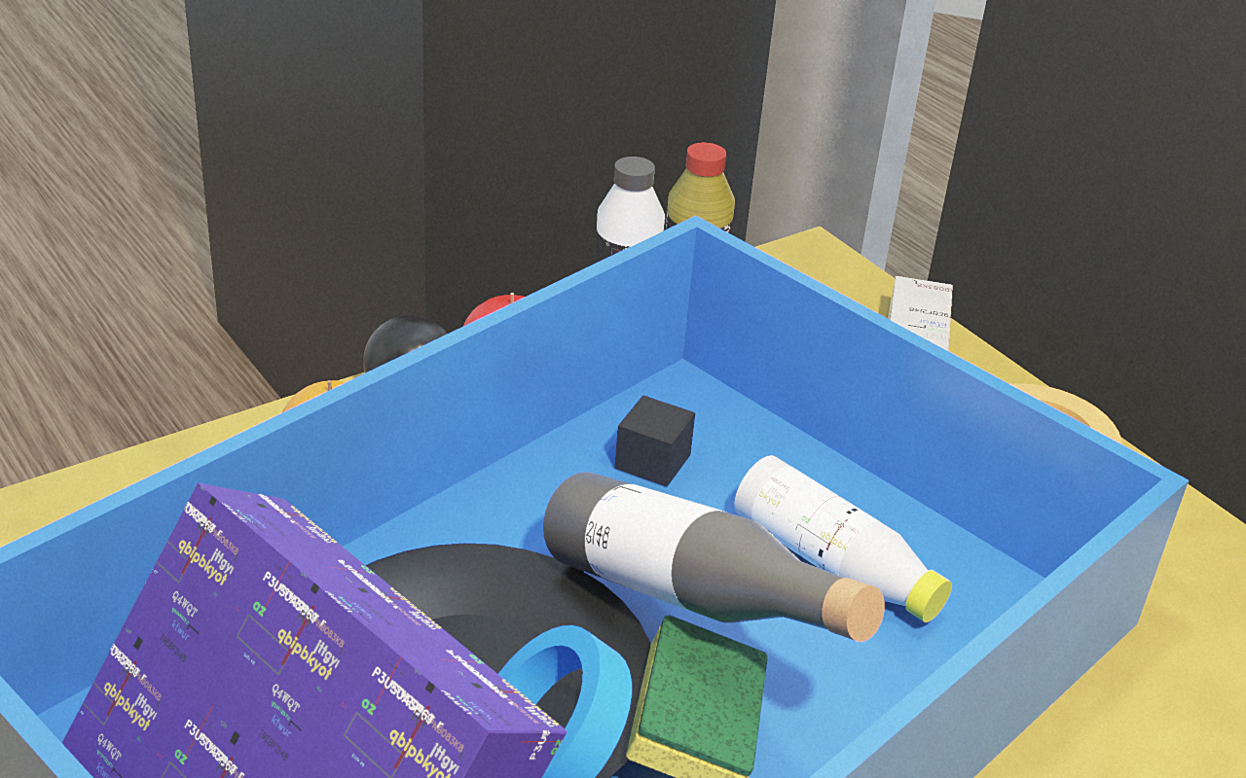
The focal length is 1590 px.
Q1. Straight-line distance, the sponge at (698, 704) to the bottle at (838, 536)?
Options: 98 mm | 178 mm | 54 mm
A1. 178 mm

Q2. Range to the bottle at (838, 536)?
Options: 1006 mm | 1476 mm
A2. 1006 mm

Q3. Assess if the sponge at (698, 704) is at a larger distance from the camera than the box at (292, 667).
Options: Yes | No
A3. Yes

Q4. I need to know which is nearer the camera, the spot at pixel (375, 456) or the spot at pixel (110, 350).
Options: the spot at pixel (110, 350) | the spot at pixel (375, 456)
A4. the spot at pixel (375, 456)

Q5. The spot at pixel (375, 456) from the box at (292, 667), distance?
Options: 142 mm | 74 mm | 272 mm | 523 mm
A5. 272 mm

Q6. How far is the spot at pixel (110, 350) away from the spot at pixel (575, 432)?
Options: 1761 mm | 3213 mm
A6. 1761 mm

